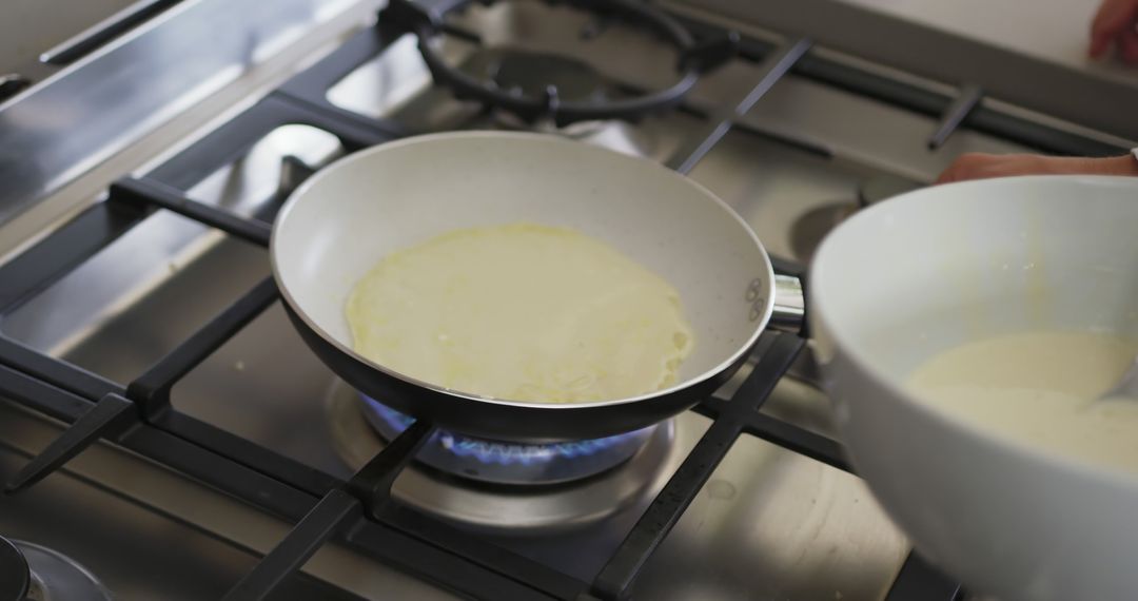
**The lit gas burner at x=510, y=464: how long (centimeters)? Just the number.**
14.1

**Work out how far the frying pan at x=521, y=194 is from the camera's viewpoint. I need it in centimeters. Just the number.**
99.2

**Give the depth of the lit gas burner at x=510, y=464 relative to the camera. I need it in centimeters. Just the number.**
85.8

